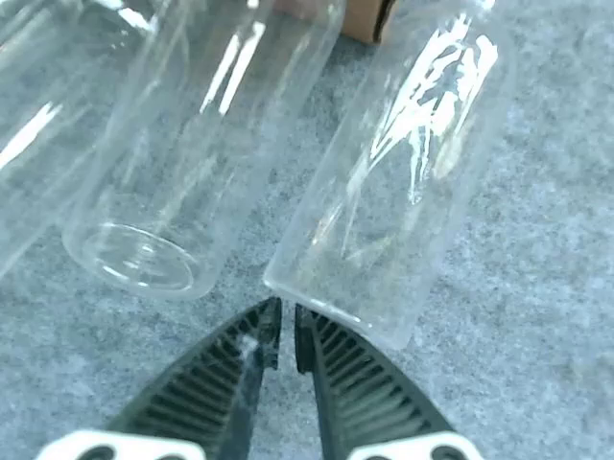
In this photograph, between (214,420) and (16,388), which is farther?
(16,388)

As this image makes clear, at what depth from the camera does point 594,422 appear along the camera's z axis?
13.2 cm

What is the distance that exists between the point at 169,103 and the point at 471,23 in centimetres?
10.8

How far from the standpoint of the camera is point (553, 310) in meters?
0.137

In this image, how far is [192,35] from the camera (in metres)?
0.150

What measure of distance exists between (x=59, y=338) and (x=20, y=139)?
67 millimetres

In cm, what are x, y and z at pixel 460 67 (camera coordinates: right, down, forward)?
(4.9, -5.6, 14.9)

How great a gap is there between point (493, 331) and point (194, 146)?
11.3cm

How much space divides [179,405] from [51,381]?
0.239ft

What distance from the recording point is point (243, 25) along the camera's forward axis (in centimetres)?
15.0

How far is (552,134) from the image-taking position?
14.6cm

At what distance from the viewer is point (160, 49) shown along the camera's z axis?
0.488 ft

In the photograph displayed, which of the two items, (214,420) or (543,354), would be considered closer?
(214,420)

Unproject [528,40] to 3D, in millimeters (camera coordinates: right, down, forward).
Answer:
(73, -66, 151)

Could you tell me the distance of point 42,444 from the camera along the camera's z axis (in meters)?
0.129

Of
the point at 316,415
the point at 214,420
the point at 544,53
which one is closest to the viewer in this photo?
the point at 214,420

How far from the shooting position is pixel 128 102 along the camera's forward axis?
146mm

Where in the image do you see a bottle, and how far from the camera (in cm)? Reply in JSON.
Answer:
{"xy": [403, 172], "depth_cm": 14.3}
